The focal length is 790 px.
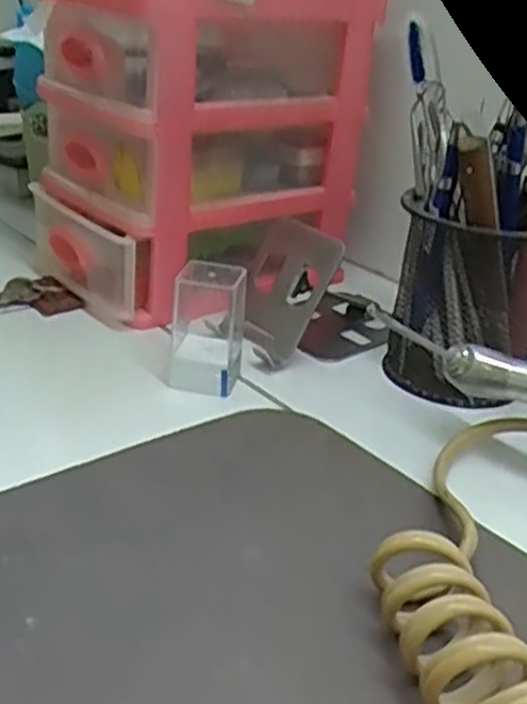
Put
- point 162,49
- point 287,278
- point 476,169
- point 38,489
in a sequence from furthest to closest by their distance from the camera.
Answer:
point 287,278 → point 162,49 → point 476,169 → point 38,489

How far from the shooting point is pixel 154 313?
472 mm

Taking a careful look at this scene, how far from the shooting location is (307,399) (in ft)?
1.520

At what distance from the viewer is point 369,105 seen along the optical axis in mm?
516

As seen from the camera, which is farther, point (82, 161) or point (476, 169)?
point (82, 161)

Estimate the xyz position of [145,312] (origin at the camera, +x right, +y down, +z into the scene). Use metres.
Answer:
(-0.071, -0.024, 0.473)

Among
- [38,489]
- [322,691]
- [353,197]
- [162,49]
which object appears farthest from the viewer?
[353,197]

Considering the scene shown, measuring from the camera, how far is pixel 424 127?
0.407m

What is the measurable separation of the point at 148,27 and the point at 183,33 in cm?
1.9

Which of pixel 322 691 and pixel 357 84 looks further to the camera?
pixel 357 84

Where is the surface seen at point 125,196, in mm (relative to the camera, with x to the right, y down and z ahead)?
(-79, -89, 454)

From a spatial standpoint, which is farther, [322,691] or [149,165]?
[149,165]

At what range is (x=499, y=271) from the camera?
0.395 metres

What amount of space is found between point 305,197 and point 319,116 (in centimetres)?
5.0

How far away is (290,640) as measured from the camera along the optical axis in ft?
0.883

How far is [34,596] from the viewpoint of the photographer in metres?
0.265

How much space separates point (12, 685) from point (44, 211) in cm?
34.9

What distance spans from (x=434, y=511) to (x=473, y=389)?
6.0 centimetres

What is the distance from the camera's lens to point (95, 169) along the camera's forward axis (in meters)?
0.465

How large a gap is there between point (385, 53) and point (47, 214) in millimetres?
238

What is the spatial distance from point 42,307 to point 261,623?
28.3 centimetres

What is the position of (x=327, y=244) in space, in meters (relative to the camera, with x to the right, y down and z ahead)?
(0.036, -0.060, 0.448)

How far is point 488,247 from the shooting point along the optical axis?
15.31 inches
